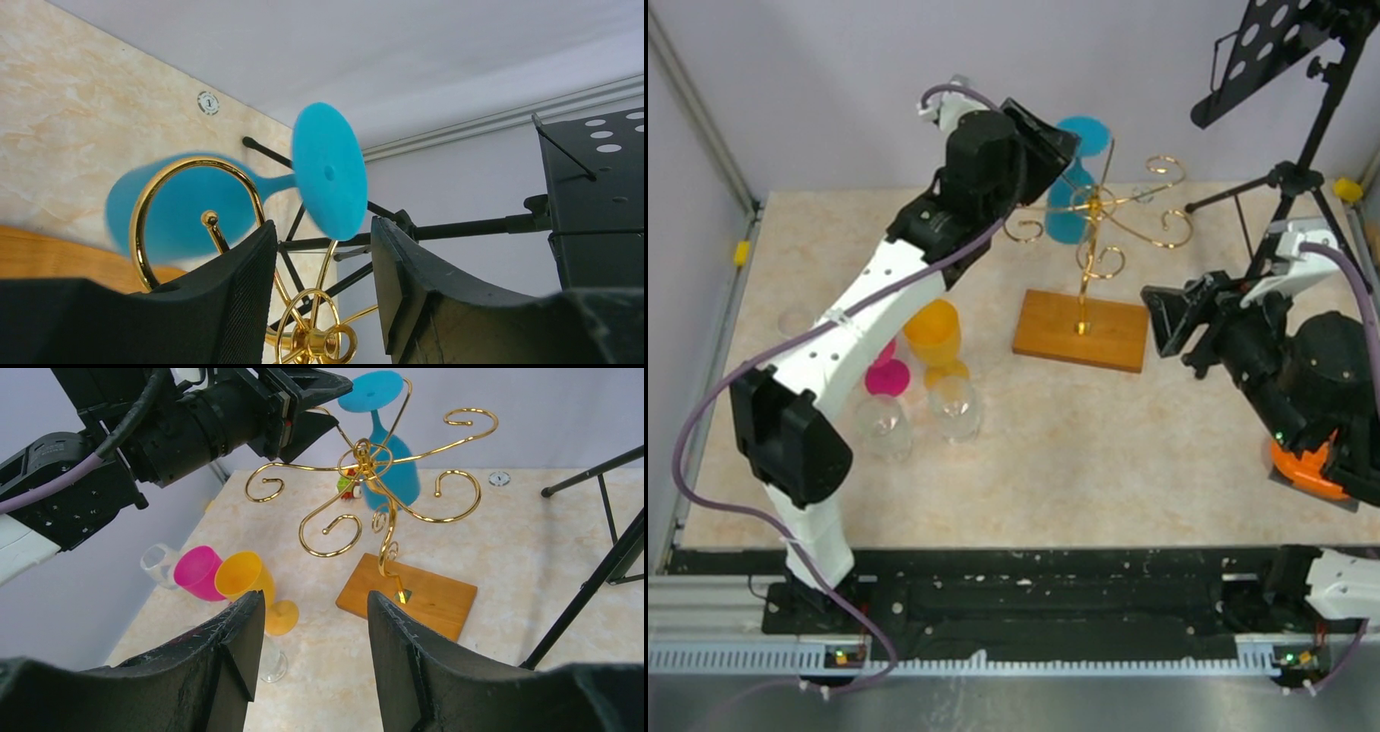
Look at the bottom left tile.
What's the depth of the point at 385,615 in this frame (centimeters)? Approximately 11.1 centimeters.
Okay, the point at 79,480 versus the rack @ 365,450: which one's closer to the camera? I'd say the point at 79,480.
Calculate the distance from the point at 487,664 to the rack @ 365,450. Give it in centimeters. About 28.7 centimeters, straight-line.
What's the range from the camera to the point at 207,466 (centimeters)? Roughly 99.7 centimeters.
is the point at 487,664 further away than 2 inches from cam yes
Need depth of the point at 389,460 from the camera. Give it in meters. The point at 389,460 sits about 0.329 meters away.
